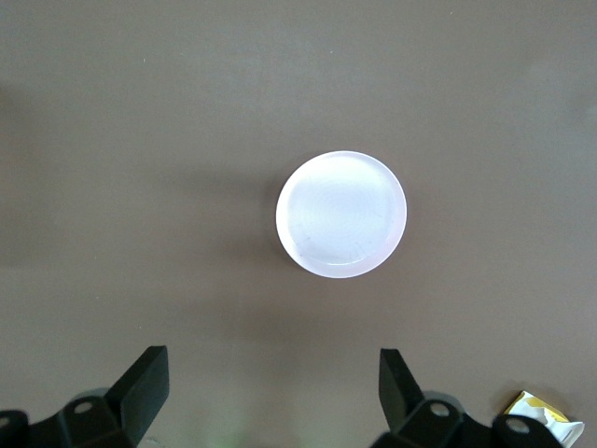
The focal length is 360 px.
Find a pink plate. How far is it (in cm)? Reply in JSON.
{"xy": [341, 215], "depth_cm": 52.4}
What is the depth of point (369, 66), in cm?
47.2
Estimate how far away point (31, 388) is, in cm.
58.7
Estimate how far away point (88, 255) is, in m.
0.528
